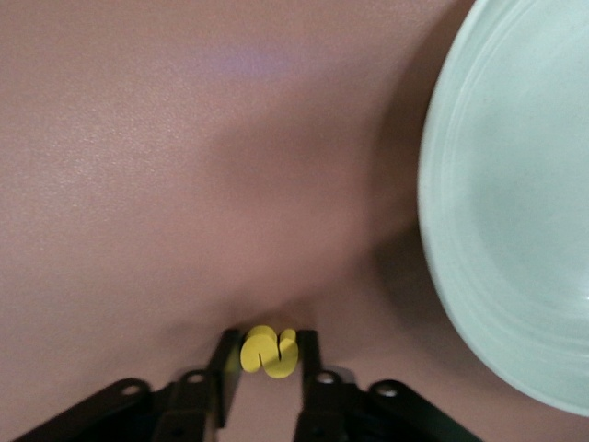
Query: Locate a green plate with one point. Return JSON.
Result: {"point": [515, 202]}
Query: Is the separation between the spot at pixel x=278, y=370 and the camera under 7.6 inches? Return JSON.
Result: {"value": true}
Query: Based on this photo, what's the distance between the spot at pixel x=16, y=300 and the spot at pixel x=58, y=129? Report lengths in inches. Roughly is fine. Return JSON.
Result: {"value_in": 3}
